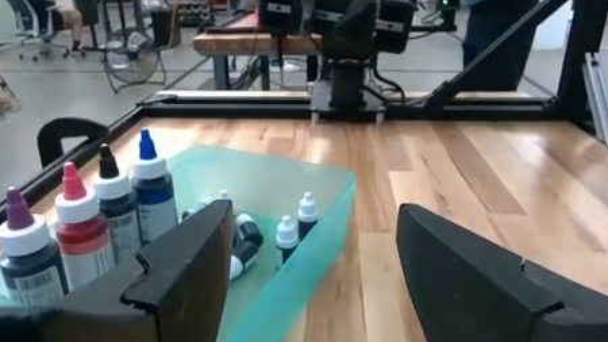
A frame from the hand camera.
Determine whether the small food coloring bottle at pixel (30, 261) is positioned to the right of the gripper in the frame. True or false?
False.

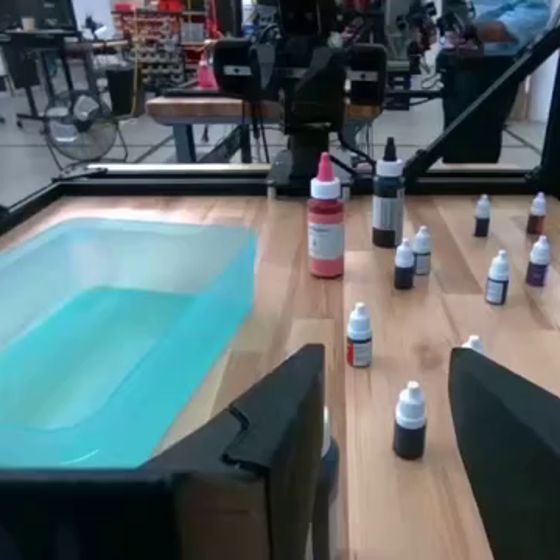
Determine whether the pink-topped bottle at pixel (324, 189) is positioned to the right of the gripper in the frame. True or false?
False.

